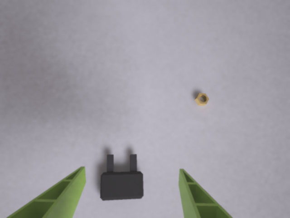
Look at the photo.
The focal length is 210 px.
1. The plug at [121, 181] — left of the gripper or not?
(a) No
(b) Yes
b
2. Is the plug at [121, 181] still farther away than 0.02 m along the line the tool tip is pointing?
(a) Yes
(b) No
a
